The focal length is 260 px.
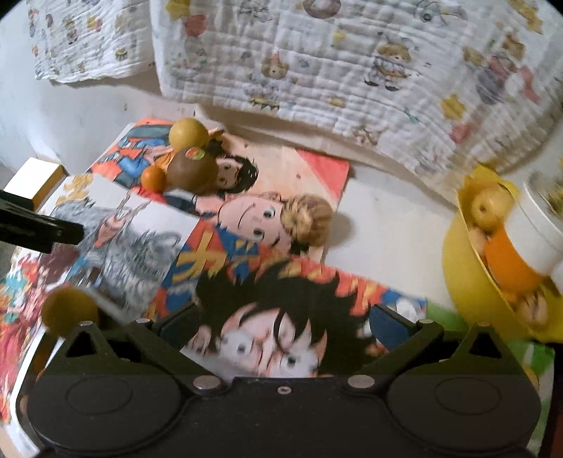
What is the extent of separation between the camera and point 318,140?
1.033ft

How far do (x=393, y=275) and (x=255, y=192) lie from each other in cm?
19.2

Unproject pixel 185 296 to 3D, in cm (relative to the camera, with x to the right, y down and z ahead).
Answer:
(-9.6, 5.2, 23.9)

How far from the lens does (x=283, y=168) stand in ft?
1.143

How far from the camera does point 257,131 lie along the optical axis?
35.0 cm

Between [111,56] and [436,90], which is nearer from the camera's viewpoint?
[436,90]

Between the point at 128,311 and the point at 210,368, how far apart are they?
100mm

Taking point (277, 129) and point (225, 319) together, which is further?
point (277, 129)

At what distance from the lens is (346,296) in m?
0.250

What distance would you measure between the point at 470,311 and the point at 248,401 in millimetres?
256

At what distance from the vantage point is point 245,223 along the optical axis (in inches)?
11.62

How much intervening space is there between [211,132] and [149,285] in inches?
9.89

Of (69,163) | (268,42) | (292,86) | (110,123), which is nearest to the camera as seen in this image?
(268,42)

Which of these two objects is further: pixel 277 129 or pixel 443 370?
pixel 277 129

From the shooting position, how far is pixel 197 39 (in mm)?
208

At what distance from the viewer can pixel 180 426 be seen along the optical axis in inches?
1.56

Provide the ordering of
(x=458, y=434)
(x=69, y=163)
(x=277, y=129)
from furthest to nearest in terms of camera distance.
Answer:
(x=69, y=163) → (x=277, y=129) → (x=458, y=434)

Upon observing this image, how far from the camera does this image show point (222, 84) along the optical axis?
256 mm

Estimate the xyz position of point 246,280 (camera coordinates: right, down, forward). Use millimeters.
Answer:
(-37, 37, 254)

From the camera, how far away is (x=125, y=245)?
0.260 metres

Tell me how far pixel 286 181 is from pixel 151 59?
10.79 inches

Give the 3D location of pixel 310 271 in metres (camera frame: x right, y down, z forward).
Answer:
(0.025, 0.028, 0.262)

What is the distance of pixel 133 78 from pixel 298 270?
1.369ft
